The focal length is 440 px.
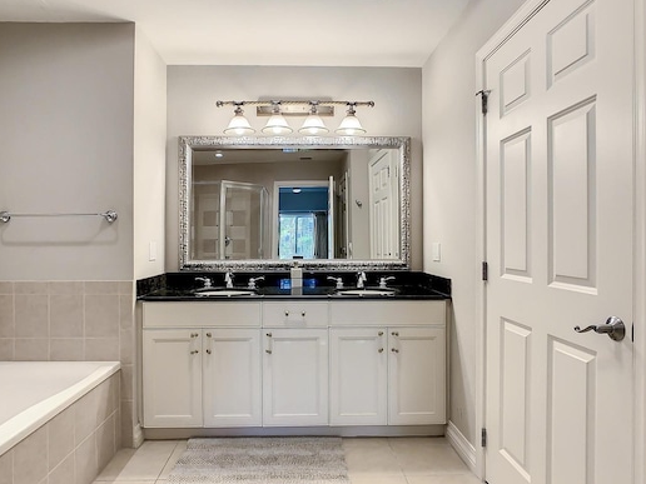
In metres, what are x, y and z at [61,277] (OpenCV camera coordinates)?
(-1.45, 0.19, 2.34)

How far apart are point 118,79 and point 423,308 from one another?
7.09ft

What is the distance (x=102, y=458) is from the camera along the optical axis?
2.13m

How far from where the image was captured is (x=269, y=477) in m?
2.10

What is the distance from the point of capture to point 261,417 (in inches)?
98.1

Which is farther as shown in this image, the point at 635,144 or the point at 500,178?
the point at 500,178

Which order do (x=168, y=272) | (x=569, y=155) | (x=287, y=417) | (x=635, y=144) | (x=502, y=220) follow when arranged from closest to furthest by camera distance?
(x=635, y=144) → (x=569, y=155) → (x=502, y=220) → (x=287, y=417) → (x=168, y=272)

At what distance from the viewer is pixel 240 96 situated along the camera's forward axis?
304 centimetres

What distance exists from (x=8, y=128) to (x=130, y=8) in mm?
949

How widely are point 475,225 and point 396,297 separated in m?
0.64

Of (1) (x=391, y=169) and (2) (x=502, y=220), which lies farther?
(1) (x=391, y=169)

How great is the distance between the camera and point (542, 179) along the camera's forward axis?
1.63 meters

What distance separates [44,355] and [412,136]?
270 cm

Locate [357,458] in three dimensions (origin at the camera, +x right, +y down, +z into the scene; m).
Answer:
(0.18, 1.16, 2.33)

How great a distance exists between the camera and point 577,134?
1446 millimetres

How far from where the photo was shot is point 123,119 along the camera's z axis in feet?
7.81

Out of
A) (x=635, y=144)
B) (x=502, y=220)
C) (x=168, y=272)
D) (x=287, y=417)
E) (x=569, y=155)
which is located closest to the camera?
(x=635, y=144)

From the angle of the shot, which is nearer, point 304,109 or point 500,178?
point 500,178

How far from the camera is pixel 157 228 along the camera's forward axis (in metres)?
2.78

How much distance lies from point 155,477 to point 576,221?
7.01ft

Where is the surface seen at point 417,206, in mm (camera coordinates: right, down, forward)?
(656, -244, 3129)

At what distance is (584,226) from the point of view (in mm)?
1410

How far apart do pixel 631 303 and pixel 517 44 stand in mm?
1130
